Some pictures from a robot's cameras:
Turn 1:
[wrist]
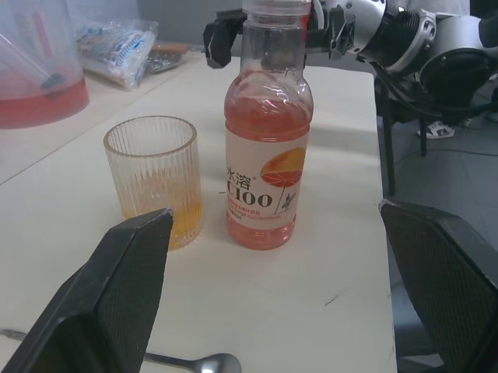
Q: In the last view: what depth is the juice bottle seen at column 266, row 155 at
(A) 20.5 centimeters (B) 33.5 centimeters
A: A
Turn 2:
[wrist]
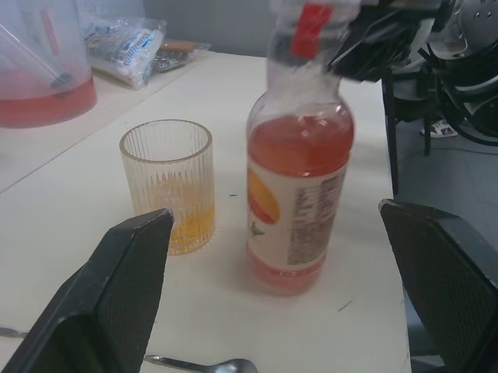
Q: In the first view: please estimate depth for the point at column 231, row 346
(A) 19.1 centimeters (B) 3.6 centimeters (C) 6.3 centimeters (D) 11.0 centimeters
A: A
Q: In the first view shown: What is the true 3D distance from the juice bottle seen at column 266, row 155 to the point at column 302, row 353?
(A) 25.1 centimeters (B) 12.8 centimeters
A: B
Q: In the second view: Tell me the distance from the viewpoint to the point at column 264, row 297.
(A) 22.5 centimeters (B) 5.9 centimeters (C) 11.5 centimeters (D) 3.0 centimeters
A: A
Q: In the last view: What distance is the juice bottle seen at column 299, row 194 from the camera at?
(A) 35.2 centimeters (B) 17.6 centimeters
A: B
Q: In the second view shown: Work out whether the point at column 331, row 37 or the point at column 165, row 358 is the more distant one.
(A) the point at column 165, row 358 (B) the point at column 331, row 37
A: A
